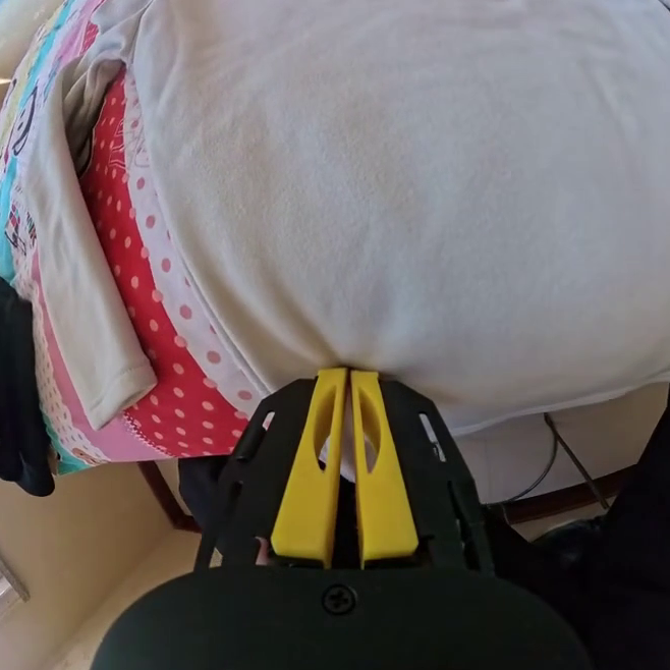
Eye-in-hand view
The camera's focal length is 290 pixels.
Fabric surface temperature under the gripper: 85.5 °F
(1) Work out how far the surface at <499, 613> is from the camera's viewpoint. Tell me briefly.
Solution: Maybe 3.1 cm.
(2) In the actual world, the surface at <184, 218> is how far from the soft white thermal shirt seen at <470, 153>? Tell me briefly.
Solution: Roughly 12.8 cm in a straight line.
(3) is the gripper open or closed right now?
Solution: The gripper is closed, or very nearly so.
(4) If you measured from the camera, would the soft white thermal shirt seen at <470, 153> or the surface at <184, 218> be closer? Tell me briefly.
Solution: the soft white thermal shirt seen at <470, 153>
(5) Which is the more distant of the surface at <500, 325> and the surface at <298, 338>? Tell me briefly.
Solution: Probably the surface at <298, 338>.
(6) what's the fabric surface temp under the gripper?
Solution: The fabric surface temperature under the gripper is 85.5 °F.
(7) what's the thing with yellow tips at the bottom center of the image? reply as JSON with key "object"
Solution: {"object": "gripper"}
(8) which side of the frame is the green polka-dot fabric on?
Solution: Left side, but it's red, not green.
